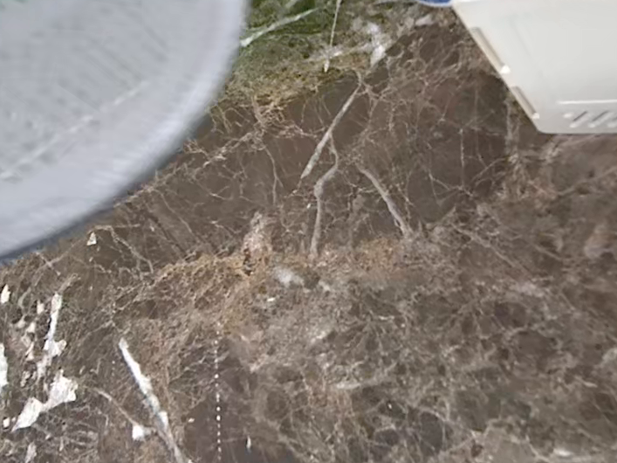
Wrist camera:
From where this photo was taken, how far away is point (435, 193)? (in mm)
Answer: 224 mm
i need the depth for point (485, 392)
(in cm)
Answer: 19.9 cm
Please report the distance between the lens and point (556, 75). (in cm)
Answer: 15.5 cm
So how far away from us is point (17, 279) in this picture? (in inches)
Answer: 14.5 in
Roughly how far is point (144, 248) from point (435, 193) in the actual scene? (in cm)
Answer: 15.7 cm
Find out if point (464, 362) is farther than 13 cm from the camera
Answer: yes
